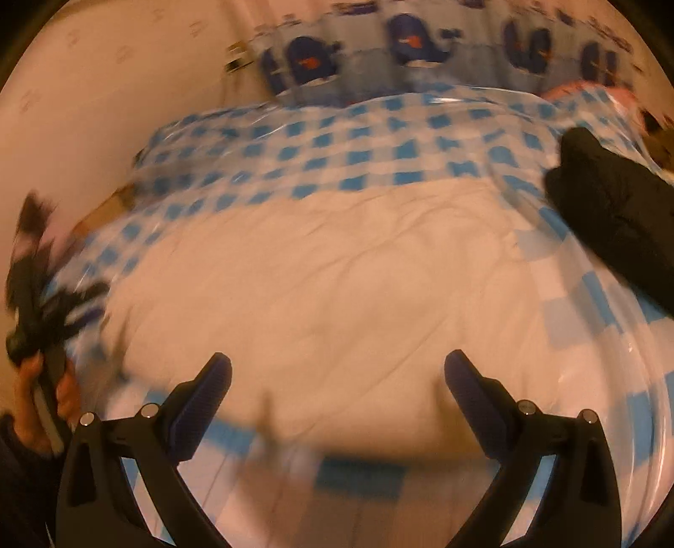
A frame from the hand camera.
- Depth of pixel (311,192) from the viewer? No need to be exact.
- The estimated depth of pixel (311,192) from the camera is 52 centimetres.
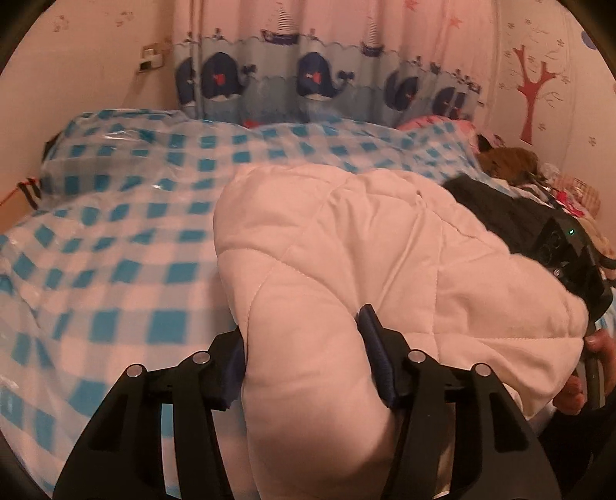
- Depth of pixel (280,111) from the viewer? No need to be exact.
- The estimated depth of pixel (280,111) from the camera is 93 centimetres.
